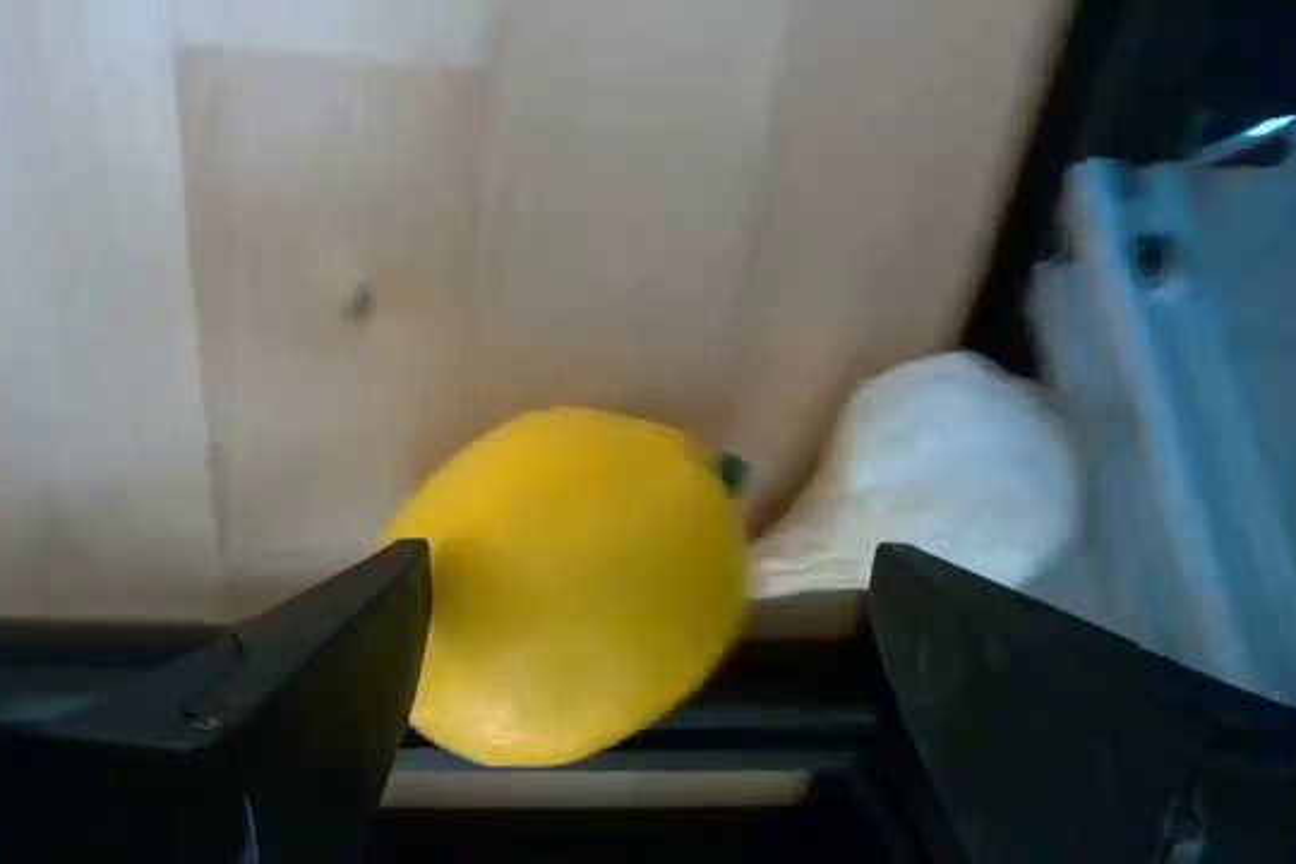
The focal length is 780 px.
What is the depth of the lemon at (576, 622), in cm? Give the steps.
Real size ≈ 5.5 cm
Edge pixels: (546, 412), (595, 749)
Size in the image = √((595 - 546)² + (749 - 412)²) = 341 px
Distance from the camera = focal length × real size / size in the image = 780 × 5.5 / 341 = 12.6 cm
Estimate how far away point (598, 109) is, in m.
0.127
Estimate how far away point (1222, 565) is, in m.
0.118
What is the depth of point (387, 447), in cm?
15.1
